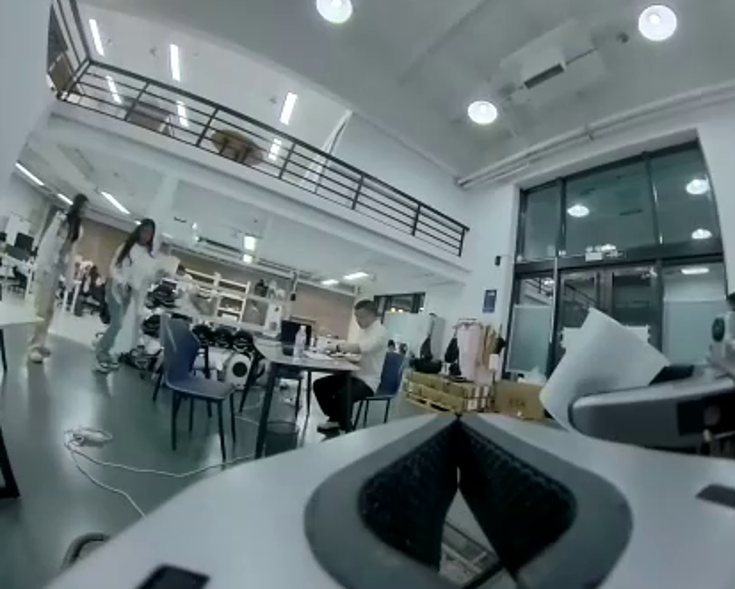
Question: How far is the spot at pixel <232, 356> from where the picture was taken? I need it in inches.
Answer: 124.4 in

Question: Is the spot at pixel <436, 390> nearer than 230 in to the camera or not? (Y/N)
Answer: Y

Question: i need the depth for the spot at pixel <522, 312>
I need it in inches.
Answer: 164.6 in

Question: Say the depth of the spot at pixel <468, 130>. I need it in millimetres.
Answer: 5013 mm

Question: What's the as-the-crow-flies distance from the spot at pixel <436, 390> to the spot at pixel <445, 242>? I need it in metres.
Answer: 3.074 m

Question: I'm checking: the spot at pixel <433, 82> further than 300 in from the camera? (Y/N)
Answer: N

